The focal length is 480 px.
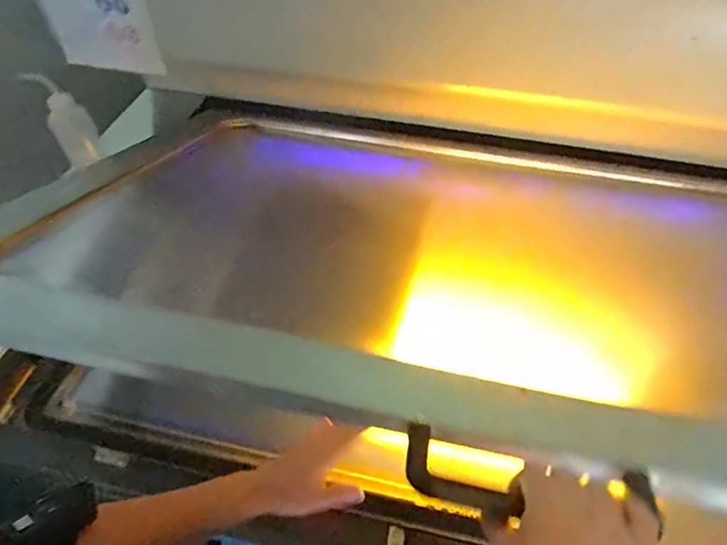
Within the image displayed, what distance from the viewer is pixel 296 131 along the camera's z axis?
3.651ft

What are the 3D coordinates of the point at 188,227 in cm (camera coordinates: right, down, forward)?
(-38.9, -10.2, 105.8)

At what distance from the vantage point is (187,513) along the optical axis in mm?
508

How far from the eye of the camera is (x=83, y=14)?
2.837 ft

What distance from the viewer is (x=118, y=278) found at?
98.2cm

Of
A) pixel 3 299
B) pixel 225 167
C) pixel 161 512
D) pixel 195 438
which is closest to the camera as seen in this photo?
pixel 161 512

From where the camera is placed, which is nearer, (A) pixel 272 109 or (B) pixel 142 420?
(B) pixel 142 420

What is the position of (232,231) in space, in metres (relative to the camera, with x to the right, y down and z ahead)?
(-0.305, -0.097, 1.109)

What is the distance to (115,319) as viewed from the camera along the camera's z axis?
100.0cm

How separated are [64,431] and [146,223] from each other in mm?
422

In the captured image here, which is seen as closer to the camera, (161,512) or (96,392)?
(161,512)

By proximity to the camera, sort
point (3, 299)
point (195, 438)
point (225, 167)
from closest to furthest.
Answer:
point (195, 438) → point (3, 299) → point (225, 167)

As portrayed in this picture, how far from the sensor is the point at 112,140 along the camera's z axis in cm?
119.5

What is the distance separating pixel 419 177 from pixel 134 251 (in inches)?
25.99

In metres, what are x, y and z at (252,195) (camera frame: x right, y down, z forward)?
(-0.254, -0.178, 1.090)

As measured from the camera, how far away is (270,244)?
45.20 inches

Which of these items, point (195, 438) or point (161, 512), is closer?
point (161, 512)

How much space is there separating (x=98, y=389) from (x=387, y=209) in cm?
72.2

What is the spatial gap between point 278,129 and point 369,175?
9.34 inches

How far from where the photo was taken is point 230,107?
3.802ft

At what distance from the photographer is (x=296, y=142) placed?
1.11 meters

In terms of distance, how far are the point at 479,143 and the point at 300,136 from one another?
429 millimetres

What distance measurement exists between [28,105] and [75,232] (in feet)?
0.82
